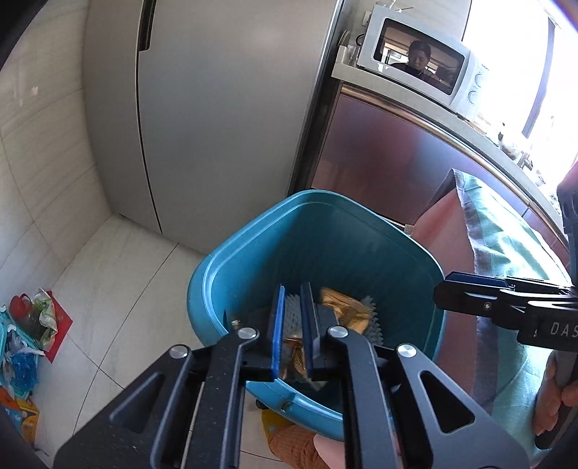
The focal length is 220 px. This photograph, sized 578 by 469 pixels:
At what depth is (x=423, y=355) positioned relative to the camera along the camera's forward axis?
0.058 m

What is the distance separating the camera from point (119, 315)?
2.051ft

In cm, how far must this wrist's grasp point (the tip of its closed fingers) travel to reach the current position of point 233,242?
6.0

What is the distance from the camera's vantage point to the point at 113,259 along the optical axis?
76.4 centimetres

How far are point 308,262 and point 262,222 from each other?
10.3cm

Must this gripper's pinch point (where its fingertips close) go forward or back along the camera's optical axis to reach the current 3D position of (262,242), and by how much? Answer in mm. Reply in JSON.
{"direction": "forward", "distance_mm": 70}

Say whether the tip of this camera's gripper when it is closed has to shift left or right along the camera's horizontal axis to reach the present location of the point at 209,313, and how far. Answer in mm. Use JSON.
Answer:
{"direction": "left", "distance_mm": 47}

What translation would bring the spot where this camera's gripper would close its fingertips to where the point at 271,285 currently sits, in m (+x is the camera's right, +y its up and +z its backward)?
(-0.025, -0.032, -0.150)

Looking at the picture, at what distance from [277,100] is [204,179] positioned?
31.4cm

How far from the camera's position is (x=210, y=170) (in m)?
0.563

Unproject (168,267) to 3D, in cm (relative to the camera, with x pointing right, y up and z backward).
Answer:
(-51.4, -14.0, -82.5)

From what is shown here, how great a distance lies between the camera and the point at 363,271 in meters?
0.247

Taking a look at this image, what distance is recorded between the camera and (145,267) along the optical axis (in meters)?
0.789

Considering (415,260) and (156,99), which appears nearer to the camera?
(415,260)

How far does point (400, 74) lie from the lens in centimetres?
48.7

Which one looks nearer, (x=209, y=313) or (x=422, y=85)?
(x=209, y=313)

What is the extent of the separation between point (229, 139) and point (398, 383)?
54.6 centimetres

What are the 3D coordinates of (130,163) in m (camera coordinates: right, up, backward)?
(-0.575, 0.252, -0.614)

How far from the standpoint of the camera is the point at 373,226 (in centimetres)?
22.3

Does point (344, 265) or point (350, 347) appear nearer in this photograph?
point (350, 347)

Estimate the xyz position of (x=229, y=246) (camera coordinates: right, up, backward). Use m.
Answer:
(-0.046, -0.009, -0.160)

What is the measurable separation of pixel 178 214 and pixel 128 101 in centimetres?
44.7

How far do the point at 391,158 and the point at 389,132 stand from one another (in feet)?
0.230

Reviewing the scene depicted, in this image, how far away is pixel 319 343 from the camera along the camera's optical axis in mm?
74

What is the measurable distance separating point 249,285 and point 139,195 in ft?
2.518

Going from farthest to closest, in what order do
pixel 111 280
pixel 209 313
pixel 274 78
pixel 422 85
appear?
pixel 111 280 → pixel 422 85 → pixel 274 78 → pixel 209 313

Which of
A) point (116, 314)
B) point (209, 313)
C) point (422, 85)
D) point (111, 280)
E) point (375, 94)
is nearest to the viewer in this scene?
point (209, 313)
